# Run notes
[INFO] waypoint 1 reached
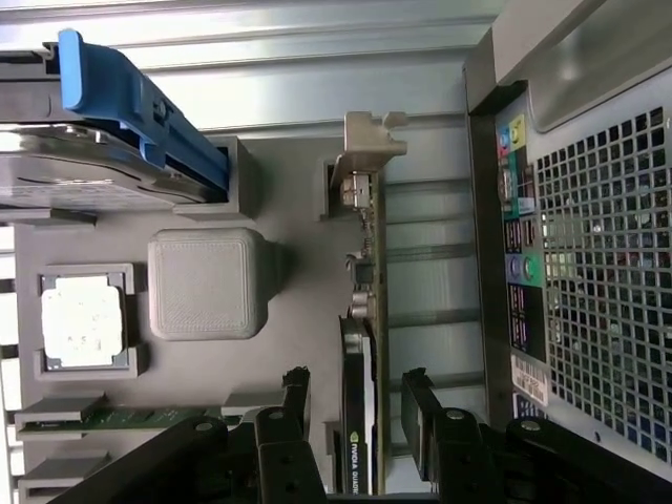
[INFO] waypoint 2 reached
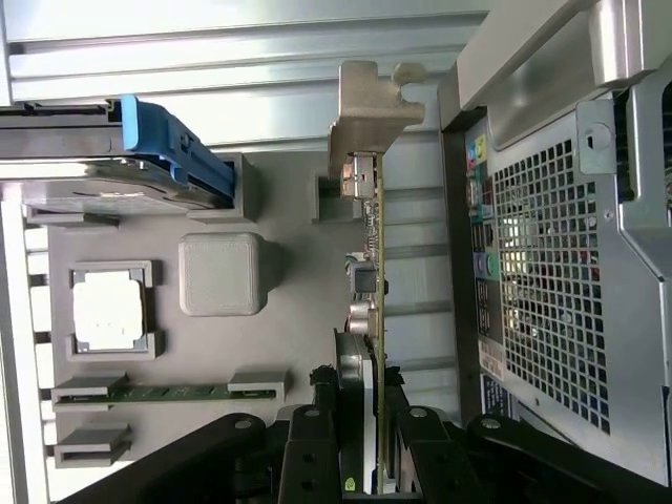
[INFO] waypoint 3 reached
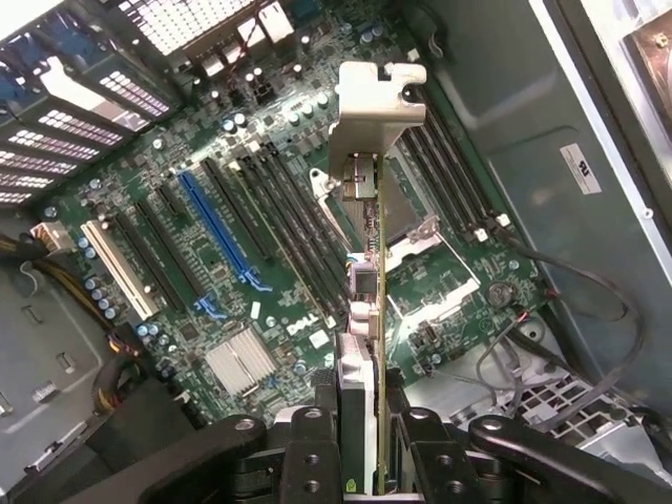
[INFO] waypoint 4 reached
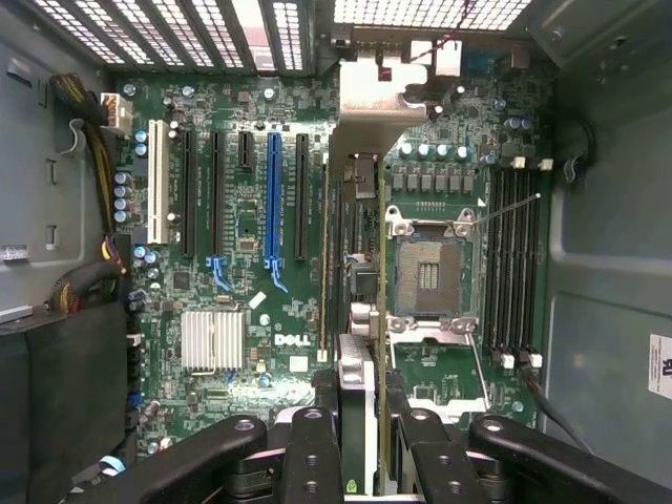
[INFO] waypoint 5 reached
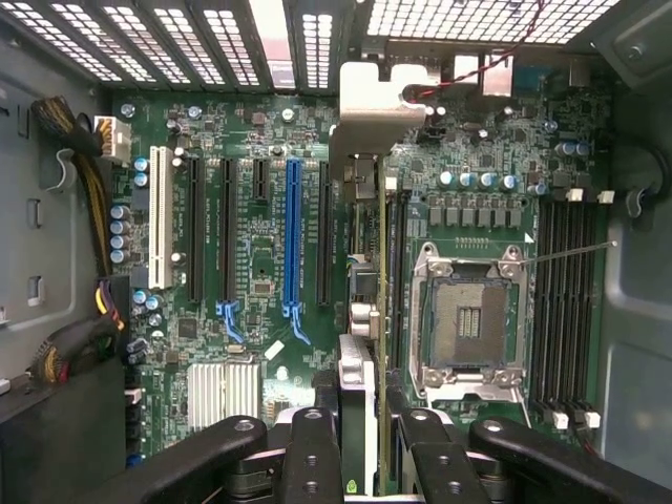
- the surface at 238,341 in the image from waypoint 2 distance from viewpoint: 28.2 centimeters
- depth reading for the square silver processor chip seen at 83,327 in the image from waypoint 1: 22.7 centimeters
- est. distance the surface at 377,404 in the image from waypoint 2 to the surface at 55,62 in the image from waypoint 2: 31.6 centimeters
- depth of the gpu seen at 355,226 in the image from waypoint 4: 30.4 centimeters
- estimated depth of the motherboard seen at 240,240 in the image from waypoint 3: 32.9 centimeters
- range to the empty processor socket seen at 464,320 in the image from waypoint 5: 27.0 centimeters
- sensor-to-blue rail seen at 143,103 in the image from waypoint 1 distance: 10.5 centimeters
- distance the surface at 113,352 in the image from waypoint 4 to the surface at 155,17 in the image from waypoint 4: 20.1 centimeters
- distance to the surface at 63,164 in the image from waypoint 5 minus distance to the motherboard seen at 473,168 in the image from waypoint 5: -5.4 centimeters
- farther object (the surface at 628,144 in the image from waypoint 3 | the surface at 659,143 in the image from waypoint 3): the surface at 659,143 in the image from waypoint 3
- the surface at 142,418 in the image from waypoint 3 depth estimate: 27.4 centimeters
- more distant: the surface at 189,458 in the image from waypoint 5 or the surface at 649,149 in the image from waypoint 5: the surface at 649,149 in the image from waypoint 5
